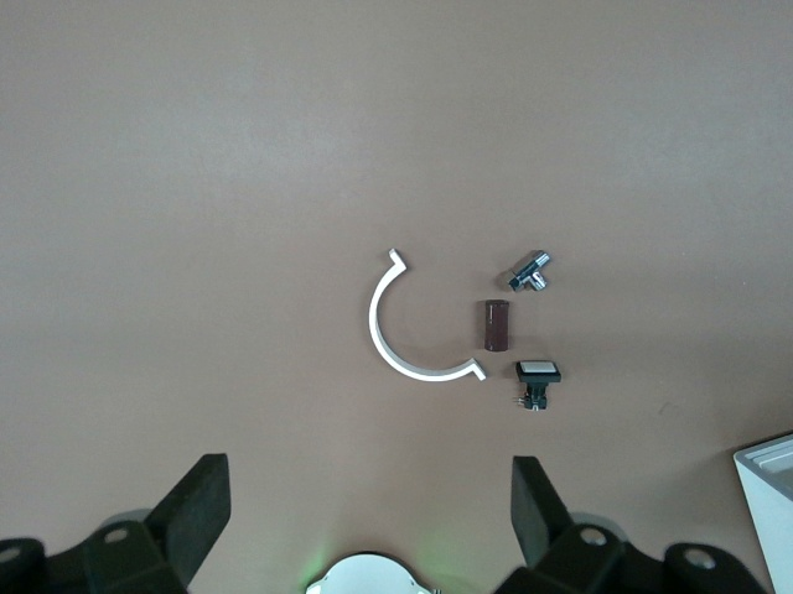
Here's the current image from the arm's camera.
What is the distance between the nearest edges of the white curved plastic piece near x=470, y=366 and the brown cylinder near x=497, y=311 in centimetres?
2.0

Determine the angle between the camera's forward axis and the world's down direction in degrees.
12

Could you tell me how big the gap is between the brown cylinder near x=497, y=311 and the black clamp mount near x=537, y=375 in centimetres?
3.1

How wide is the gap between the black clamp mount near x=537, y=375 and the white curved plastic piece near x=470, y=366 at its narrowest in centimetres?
4.1

